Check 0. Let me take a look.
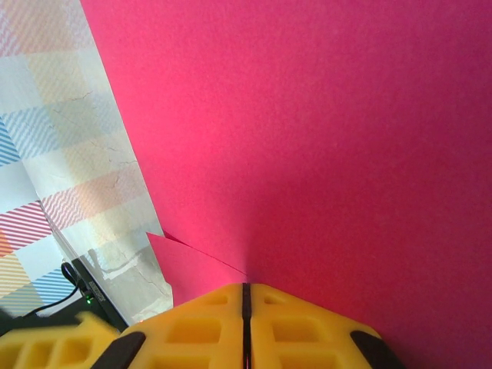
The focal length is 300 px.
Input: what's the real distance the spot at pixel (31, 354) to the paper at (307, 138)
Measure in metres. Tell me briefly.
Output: Best guess: 0.128 m.
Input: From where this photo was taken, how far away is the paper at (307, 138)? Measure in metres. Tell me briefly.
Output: Estimated at 0.055 m.
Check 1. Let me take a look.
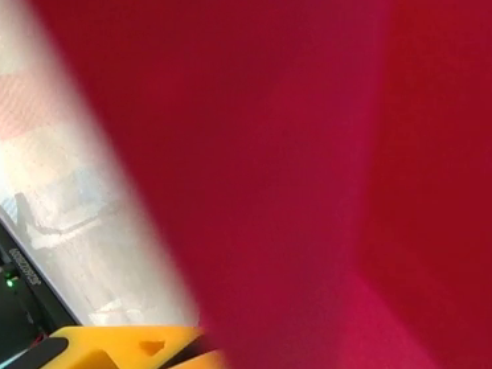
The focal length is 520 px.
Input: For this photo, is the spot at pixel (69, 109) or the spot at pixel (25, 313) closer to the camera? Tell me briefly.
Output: The spot at pixel (69, 109) is nearer the lens.
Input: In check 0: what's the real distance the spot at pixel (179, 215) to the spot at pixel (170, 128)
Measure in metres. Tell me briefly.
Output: I'd say 0.034 m.
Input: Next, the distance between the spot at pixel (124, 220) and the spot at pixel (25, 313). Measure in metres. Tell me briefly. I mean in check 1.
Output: I'd say 0.225 m.
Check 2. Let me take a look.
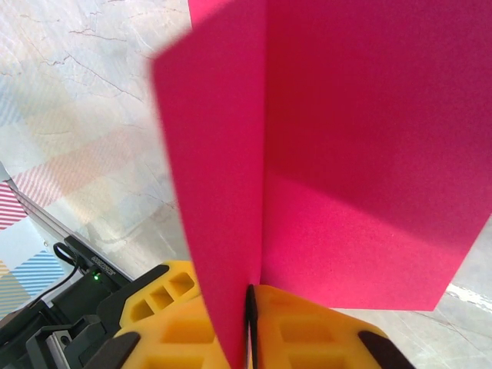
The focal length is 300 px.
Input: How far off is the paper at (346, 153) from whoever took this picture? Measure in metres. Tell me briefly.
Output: 0.091 m, roughly.
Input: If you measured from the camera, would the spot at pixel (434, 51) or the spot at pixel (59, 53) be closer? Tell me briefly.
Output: Closer: the spot at pixel (434, 51)
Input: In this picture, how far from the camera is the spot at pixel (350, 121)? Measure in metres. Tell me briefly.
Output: About 0.085 m from the camera.
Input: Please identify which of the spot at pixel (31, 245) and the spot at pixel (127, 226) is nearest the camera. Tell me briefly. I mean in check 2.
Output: Looks like the spot at pixel (127, 226).
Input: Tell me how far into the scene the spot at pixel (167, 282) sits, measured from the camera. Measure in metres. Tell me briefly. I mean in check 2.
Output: Estimated at 0.156 m.
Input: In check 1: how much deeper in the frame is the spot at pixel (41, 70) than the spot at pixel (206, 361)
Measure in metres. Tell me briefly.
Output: by 0.122 m
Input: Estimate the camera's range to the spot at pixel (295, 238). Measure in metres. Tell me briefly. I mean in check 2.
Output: I'd estimate 0.120 m.
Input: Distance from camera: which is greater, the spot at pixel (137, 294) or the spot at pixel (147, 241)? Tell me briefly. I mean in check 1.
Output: The spot at pixel (137, 294) is further away.
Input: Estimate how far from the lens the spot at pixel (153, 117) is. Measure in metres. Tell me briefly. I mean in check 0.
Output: Estimated at 0.090 m.
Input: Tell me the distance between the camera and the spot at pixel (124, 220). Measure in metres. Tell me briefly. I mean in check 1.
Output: 0.196 m from the camera.
